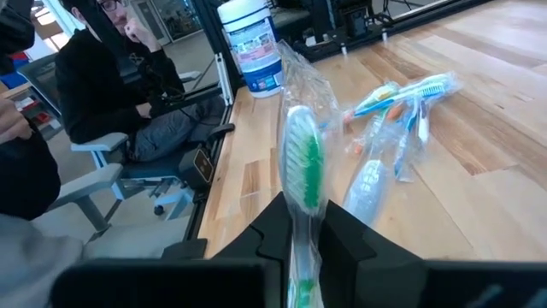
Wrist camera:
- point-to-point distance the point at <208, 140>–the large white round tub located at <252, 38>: 0.24 m
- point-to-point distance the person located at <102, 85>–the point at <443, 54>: 1.22 m
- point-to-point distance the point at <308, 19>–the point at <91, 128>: 0.99 m
